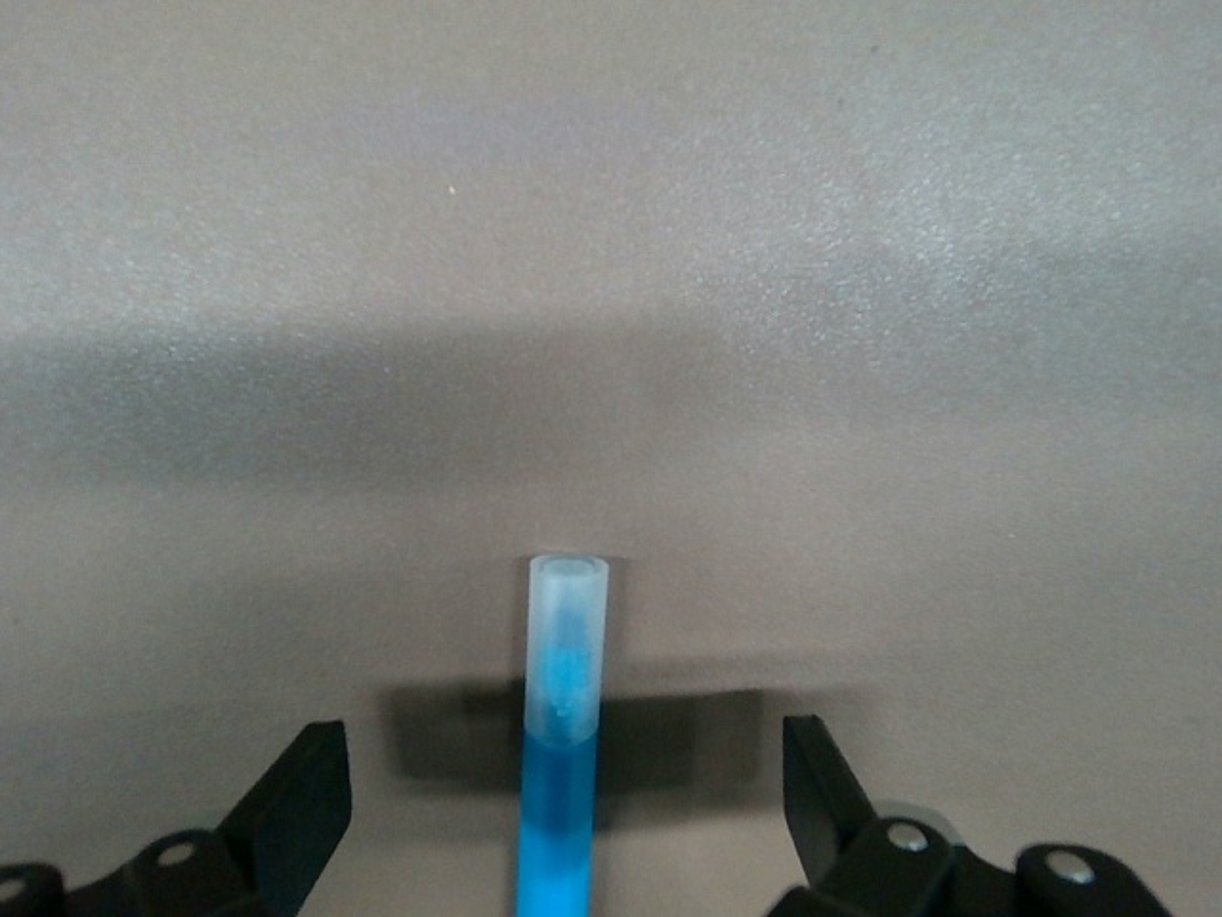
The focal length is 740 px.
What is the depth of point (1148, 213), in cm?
13.3
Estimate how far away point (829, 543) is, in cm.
14.5
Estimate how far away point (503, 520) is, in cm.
14.5
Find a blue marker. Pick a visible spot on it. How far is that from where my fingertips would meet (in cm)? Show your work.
Where the fingertips would meet: at (567, 730), depth: about 16.4 cm
Blue marker: at (566, 619), depth: about 14.2 cm
Forward = object depth - fingertip depth = 14.2 - 16.4 = -2.2 cm
Right of the fingertips: about 0.1 cm
Down from the fingertips: about -2.9 cm
Total distance = sqrt(forward^2 + right^2 + down^2) = sqrt((-2.2)^2 + 0.1^2 + (-2.9)^2) = 3.6 cm
